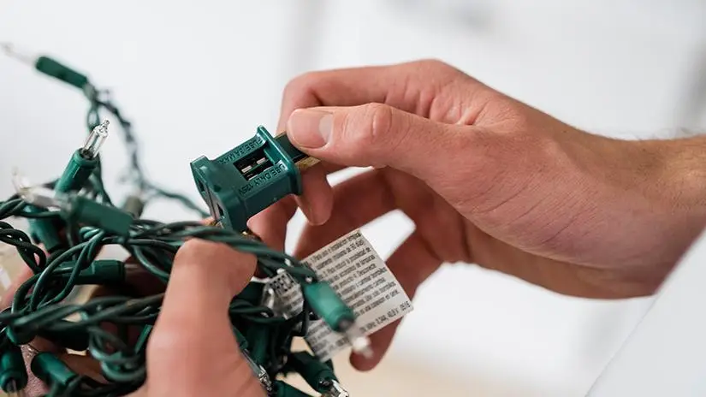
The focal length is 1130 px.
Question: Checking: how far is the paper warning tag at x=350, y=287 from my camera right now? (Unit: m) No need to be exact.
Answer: Approx. 0.40 m.

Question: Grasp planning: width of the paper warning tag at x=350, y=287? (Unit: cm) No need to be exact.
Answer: Approx. 3 cm.

